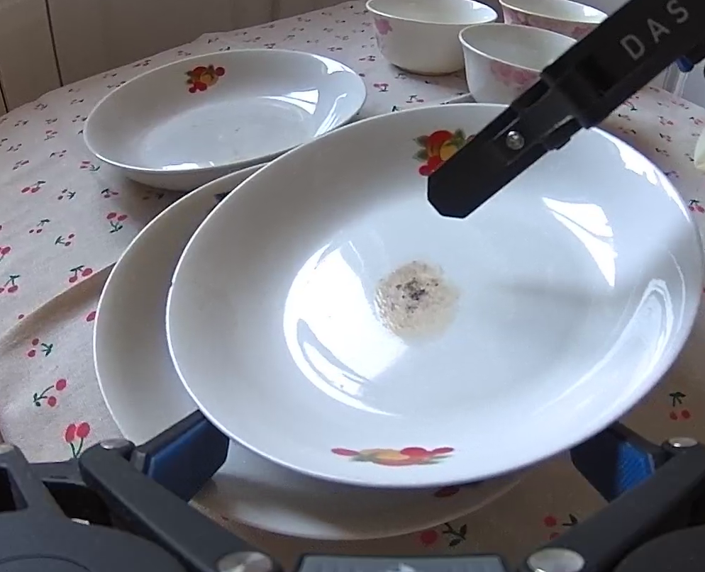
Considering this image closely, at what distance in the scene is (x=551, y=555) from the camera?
2.36 inches

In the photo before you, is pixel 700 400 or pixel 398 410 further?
pixel 700 400

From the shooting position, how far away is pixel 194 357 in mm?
154

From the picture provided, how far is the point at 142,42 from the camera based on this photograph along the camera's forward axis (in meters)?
0.68

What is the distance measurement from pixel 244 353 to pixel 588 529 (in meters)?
0.13

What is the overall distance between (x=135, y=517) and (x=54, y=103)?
445 millimetres

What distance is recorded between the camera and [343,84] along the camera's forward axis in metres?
0.34

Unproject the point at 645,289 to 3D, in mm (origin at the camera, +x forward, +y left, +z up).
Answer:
(142, -88, -1)

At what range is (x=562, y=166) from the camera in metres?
0.18

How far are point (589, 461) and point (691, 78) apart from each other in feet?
2.81

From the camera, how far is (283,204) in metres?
0.21

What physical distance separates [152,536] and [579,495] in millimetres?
142

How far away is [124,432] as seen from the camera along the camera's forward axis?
140mm

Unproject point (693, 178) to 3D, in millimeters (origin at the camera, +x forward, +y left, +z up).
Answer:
(308, -236, 76)

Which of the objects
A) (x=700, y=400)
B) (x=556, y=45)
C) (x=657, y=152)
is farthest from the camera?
(x=556, y=45)

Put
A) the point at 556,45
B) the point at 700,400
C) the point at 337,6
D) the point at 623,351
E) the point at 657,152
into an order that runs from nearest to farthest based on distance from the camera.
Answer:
the point at 623,351
the point at 700,400
the point at 657,152
the point at 556,45
the point at 337,6

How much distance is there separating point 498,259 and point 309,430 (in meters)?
0.09

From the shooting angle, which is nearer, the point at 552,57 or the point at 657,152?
the point at 657,152

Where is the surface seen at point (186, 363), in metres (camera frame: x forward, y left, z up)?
(0.149, 0.049, -0.023)

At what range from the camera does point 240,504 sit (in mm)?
126

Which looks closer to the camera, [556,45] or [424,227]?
[424,227]

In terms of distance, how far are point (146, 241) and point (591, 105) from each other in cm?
17.1

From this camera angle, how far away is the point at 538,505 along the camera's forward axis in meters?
0.16
